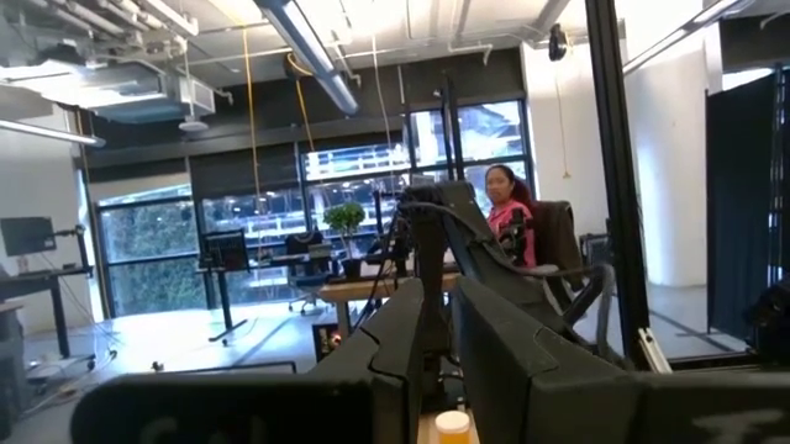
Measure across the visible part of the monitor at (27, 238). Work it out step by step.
Physical span ≈ 31.1 cm
Edge pixels: (25, 218), (30, 253)
Span in pixels = sqrt((30 - 25)^2 + (253 - 218)^2) = 35 px
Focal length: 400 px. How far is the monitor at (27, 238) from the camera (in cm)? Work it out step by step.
Distance = focal length * physical span / span in pixels = 400 * 31.1 / 35 = 355.4 cm
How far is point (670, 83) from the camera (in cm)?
360.2
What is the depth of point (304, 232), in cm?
458.1
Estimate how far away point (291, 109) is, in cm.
468.5
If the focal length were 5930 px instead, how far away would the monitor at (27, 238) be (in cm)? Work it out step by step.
Distance = focal length * physical span / span in pixels = 5930 * 31.1 / 35 = 5269.2 cm
